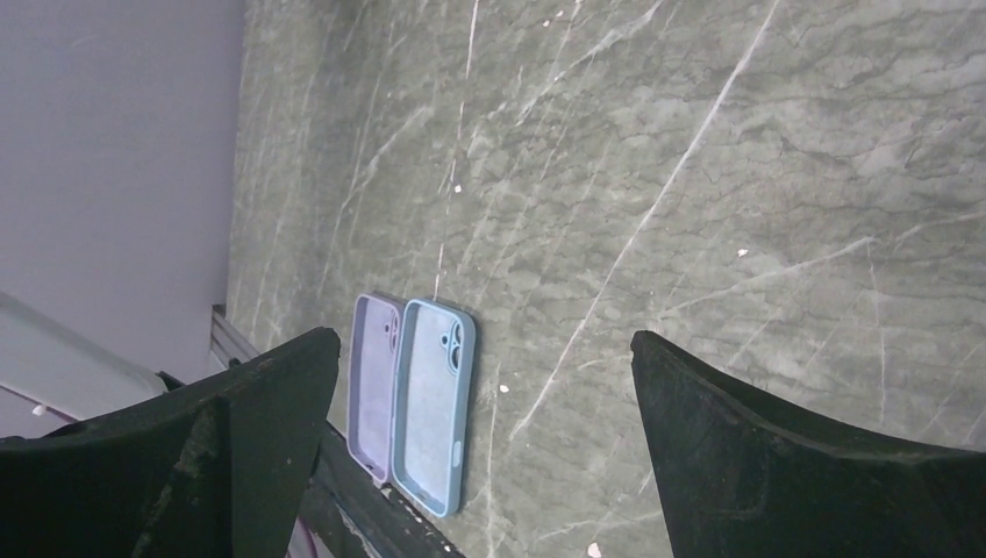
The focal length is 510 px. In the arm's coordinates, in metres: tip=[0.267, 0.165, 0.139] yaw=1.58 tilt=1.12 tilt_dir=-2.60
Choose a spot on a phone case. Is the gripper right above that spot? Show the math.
Phone case: at (440, 328)
Going straight down, the gripper lands at: (690, 320)
Offset right in the image ≈ -0.190 m
Offset up in the image ≈ -0.014 m
Image right, in the arm's axes = (cos(yaw), sin(yaw)) = (cos(1.58), sin(1.58)) = (-0.009, 1.000)
Image up, in the arm's axes = (-sin(yaw), cos(yaw)) = (-1.000, -0.009)
Move = offset right × image right + offset up × image up = -0.190 × (-0.009, 1.000) + (-0.014) × (-1.000, -0.009) = (0.016, -0.190) m
New position = tip + move = (0.267, 0.165) + (0.016, -0.190) = (0.283, -0.025) m
Distance to move = √(0.016² + (-0.190)²) = 0.191 m
Lined up (within 0.02 m)? 0.191 ≥ 0.02, so no
